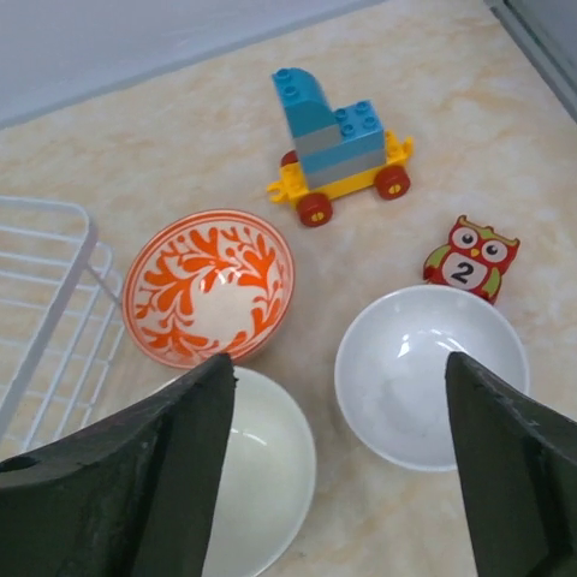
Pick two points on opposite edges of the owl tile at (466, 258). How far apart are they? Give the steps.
Actual size ≈ 4.9 cm
Edges: (440, 246), (504, 275)
Size in the image = √((504 - 440)² + (275 - 246)²) = 70 px
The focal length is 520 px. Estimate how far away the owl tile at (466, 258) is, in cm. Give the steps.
Depth = focal length × actual size / size in the image = 520 × 4.9 / 70 = 36.4 cm
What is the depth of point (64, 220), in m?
0.446
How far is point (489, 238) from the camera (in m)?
0.372
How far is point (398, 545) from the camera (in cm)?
30.8
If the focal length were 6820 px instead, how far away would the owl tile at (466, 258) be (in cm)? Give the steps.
Depth = focal length × actual size / size in the image = 6820 × 4.9 / 70 = 477.4 cm
